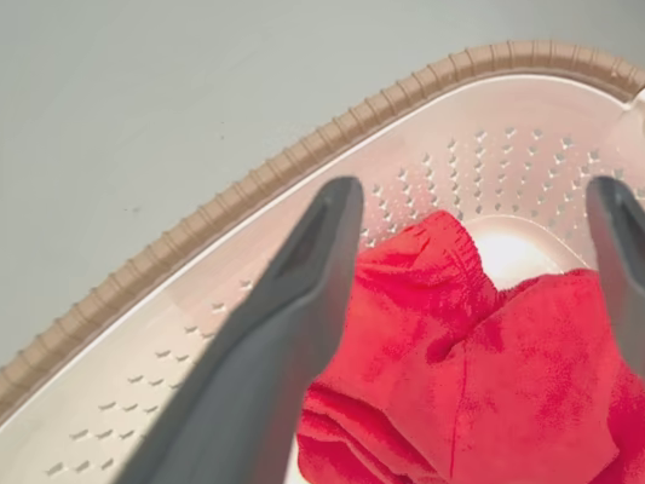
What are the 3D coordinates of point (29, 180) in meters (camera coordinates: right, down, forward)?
(-0.171, -0.039, 0.411)

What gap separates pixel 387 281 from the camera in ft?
0.840

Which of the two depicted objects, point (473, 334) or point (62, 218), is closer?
point (473, 334)

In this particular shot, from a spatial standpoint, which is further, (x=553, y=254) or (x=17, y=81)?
(x=17, y=81)

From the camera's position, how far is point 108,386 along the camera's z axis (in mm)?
257

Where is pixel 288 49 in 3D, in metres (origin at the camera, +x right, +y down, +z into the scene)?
(-0.023, -0.128, 0.399)

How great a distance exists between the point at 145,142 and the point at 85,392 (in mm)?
191

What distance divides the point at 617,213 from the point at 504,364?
5.64 inches

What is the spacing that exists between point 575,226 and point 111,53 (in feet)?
1.053

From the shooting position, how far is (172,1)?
0.425m

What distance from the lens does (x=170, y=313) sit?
0.247 meters

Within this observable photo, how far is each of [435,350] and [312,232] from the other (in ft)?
0.489

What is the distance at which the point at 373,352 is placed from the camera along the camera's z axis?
23.9 centimetres

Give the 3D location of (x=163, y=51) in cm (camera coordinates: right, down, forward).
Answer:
(-10.2, -12.6, 41.6)

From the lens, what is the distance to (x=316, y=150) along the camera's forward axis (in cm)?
21.6

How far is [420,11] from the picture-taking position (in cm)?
38.6

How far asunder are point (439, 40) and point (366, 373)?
0.782 ft

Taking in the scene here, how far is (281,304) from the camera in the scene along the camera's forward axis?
0.281 feet

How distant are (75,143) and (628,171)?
335mm

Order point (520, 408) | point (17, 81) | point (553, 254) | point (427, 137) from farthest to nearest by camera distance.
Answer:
point (17, 81) > point (553, 254) > point (427, 137) > point (520, 408)

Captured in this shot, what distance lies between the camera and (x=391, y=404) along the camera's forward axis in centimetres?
22.8

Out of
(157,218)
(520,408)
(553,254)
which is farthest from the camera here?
(157,218)

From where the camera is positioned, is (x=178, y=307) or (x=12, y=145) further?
(x=12, y=145)
